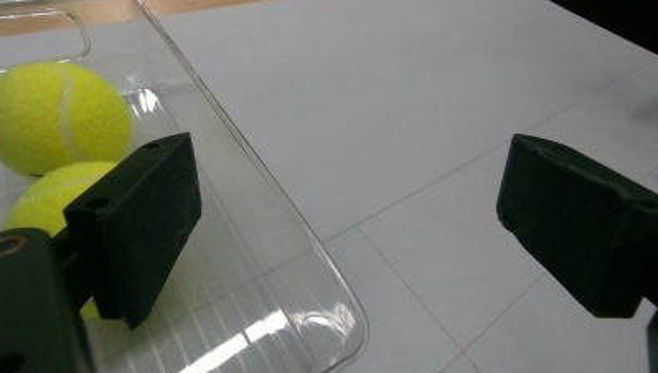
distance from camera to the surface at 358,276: 20.7 centimetres
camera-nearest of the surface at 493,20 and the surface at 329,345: the surface at 329,345
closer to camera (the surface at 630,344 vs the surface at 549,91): the surface at 630,344
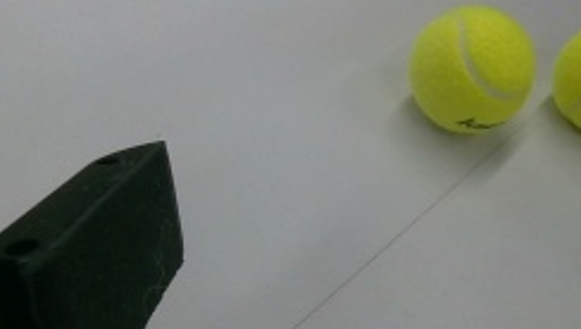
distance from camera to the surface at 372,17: 35.7 centimetres
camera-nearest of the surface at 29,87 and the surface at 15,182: the surface at 15,182
